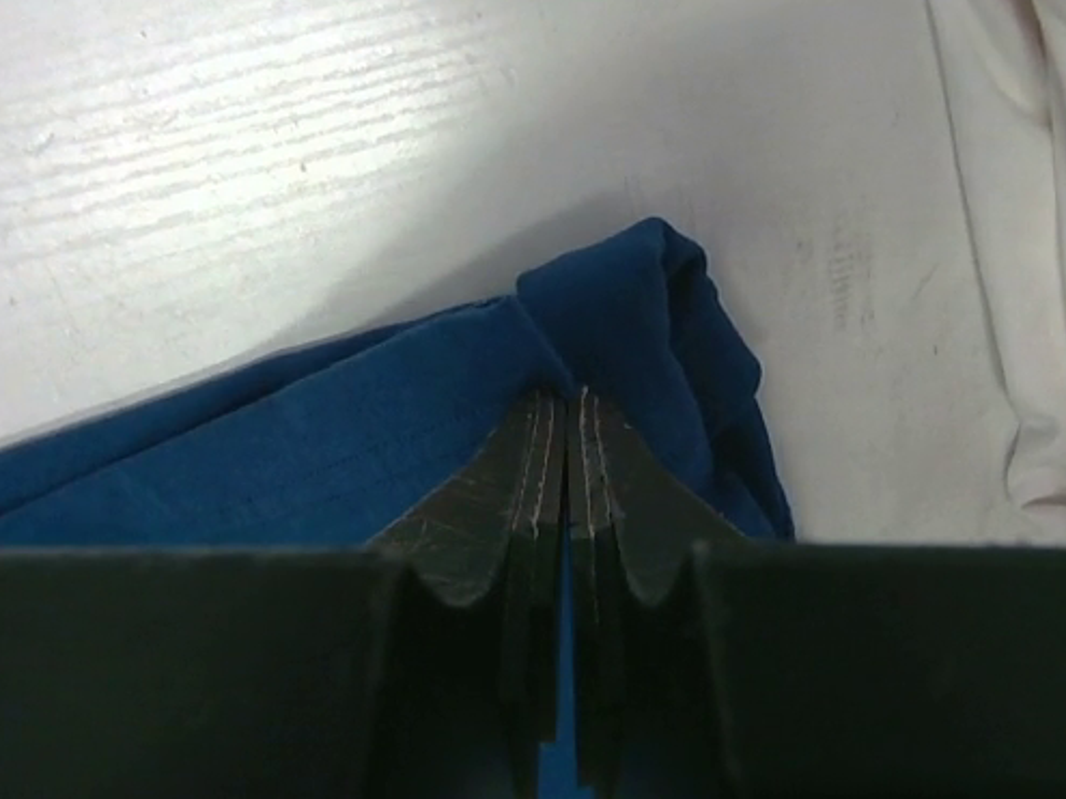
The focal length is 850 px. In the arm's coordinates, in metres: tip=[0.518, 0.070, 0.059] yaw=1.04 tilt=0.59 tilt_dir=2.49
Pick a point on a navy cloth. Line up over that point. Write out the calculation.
Navy cloth: pixel (627, 317)
Spot straight below the gripper: (546, 368)
Offset right in the picture ~ 0.016 m
Offset up in the picture ~ 0.009 m
Picture right, in the arm's axes = (cos(yaw), sin(yaw)) = (cos(1.04), sin(1.04)) = (0.506, 0.862)
Picture up, in the arm's axes = (-sin(yaw), cos(yaw)) = (-0.862, 0.506)
Move = offset right * picture right + offset up * picture up = 0.016 * (0.506, 0.862) + 0.009 * (-0.862, 0.506) = (0.000, 0.018) m
New position = tip + move = (0.518, 0.070) + (0.000, 0.018) = (0.518, 0.088) m
Length of the move = sqrt(0.000**2 + 0.018**2) = 0.018 m
Lined up before the move (within 0.02 m)? 0.018 < 0.02, so yes
